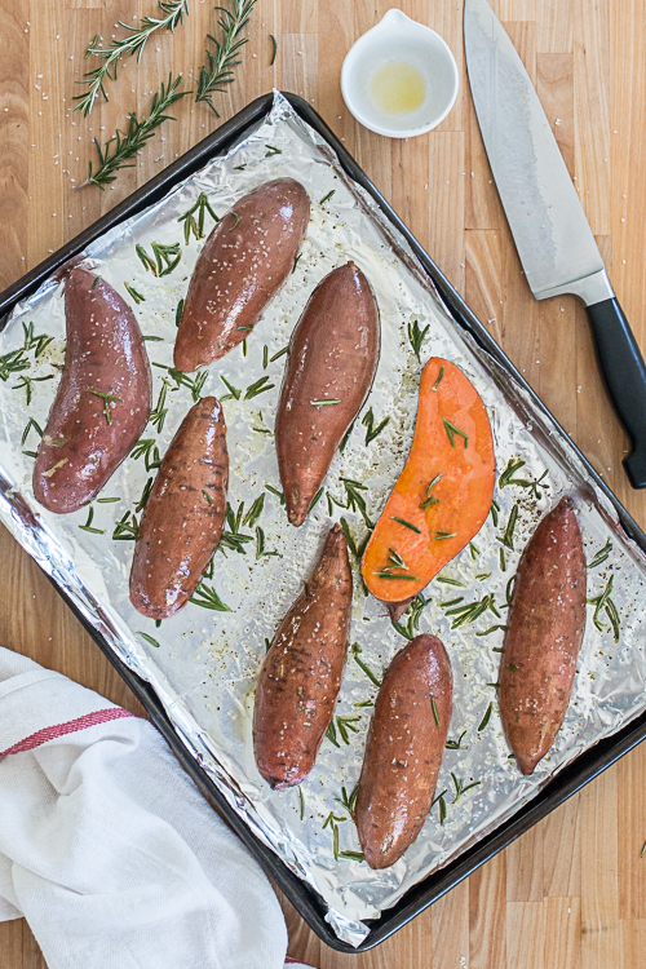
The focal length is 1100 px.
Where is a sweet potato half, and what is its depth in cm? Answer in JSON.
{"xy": [543, 637], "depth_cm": 70.7}
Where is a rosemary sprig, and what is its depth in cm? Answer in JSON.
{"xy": [133, 136], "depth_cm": 74.5}
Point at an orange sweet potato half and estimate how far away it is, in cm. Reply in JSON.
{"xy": [434, 489], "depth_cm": 70.5}
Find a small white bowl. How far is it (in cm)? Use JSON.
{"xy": [397, 51], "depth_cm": 74.1}
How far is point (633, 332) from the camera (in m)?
0.767
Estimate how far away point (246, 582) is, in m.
0.727
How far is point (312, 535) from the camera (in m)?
0.727
